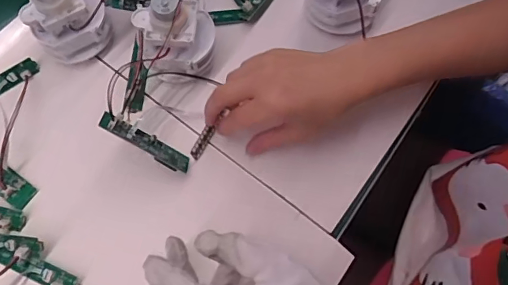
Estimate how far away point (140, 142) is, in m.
0.364
